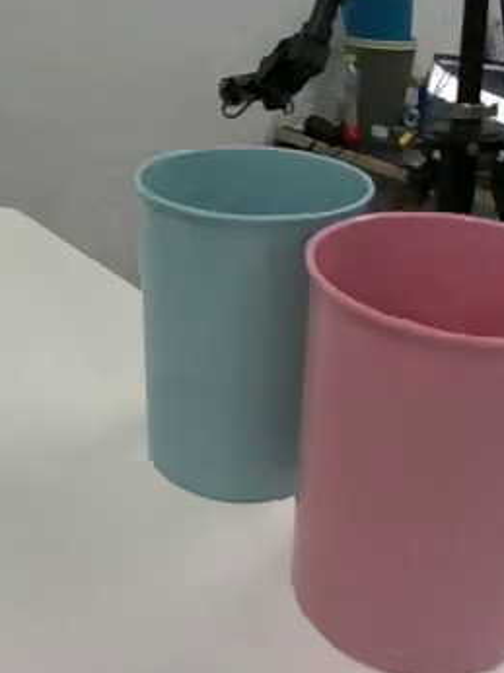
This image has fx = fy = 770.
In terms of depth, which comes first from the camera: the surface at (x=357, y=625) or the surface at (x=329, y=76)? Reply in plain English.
Comparing the surface at (x=357, y=625) and the surface at (x=329, y=76), the smaller distance from the camera belongs to the surface at (x=357, y=625).
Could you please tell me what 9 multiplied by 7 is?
It is 63.
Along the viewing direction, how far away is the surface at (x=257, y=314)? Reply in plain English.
The distance from the camera to the surface at (x=257, y=314) comes out to 484 millimetres.
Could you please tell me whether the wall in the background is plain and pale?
Yes, the wall is plain and pale.
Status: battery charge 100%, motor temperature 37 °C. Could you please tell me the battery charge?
It is 100%.
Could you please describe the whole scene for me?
Two open-topped bins, one light blue and one pink, stand on a white table. Behind them is a plain pale wall, with a black mechanical arm-like device and a cluttered area towards the upper right.
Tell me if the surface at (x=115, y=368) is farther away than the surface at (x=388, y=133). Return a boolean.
False
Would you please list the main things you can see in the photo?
I can see a pink bin, a light blue bin, a white table, a black mechanical device and some background clutter.
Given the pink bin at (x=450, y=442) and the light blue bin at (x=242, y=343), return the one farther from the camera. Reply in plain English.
Depth comparison of the pink bin at (x=450, y=442) and the light blue bin at (x=242, y=343): the farther is the light blue bin.
